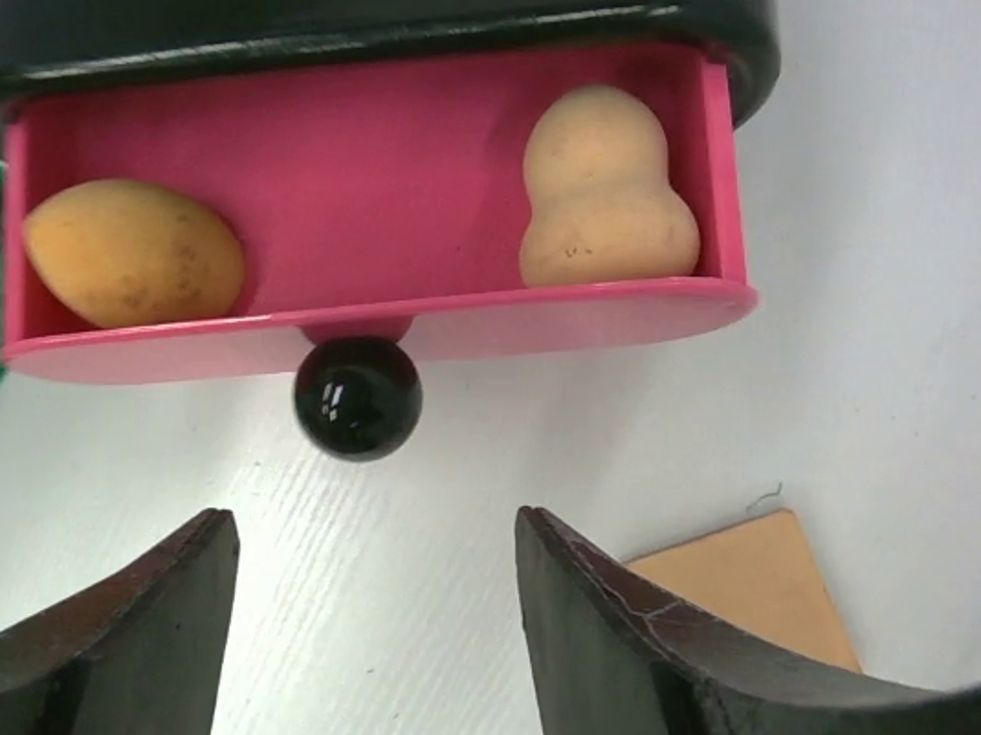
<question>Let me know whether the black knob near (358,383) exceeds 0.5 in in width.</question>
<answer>Yes</answer>
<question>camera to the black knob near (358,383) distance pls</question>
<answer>About 16.8 cm</answer>
